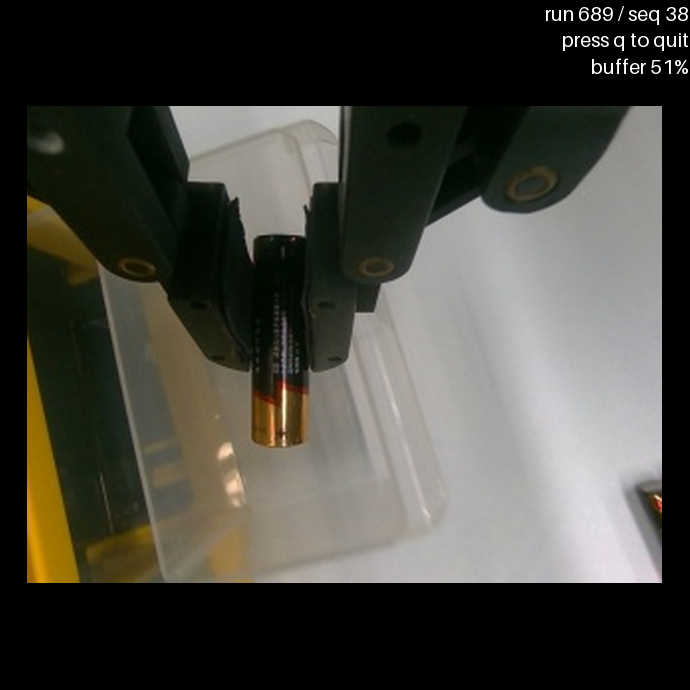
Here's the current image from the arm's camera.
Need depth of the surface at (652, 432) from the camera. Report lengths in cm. 20.1
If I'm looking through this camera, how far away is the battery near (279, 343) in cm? 9.8
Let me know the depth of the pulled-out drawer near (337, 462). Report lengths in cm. 21.4
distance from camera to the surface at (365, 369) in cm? 21.8
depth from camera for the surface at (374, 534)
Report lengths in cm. 20.8
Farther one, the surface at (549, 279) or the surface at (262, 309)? surface at (549, 279)
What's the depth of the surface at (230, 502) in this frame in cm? 20.8
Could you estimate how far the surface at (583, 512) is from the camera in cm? 20.0
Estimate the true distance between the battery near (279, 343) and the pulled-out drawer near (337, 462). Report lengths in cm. 13.0
